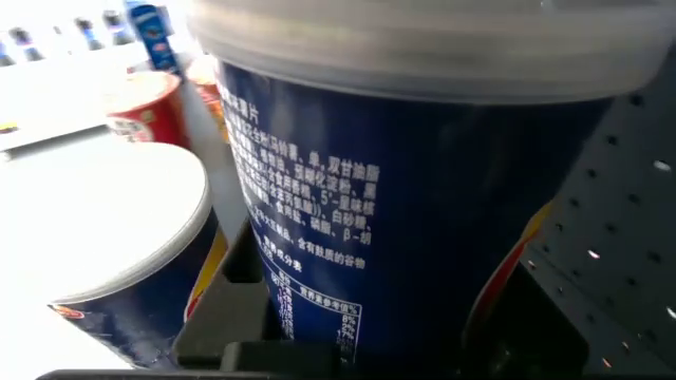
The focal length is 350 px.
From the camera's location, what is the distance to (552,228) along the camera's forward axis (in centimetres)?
21.1

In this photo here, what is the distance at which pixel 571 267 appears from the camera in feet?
0.671

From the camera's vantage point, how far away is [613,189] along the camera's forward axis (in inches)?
6.83

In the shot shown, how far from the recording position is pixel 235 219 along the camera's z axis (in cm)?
40.2

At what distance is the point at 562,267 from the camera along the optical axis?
0.688ft

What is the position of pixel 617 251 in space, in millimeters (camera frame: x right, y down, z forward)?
(145, 31, 178)

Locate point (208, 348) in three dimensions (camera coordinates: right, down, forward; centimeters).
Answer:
(-2.6, 3.2, 6.9)

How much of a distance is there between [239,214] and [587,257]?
13.11 inches

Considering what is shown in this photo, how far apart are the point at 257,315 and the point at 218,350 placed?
0.011 meters

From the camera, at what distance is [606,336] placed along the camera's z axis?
19.6cm

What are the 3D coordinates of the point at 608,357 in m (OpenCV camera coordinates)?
(0.157, 0.096, 0.200)

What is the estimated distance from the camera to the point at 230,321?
75mm

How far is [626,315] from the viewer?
0.597ft

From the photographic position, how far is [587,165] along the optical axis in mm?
184
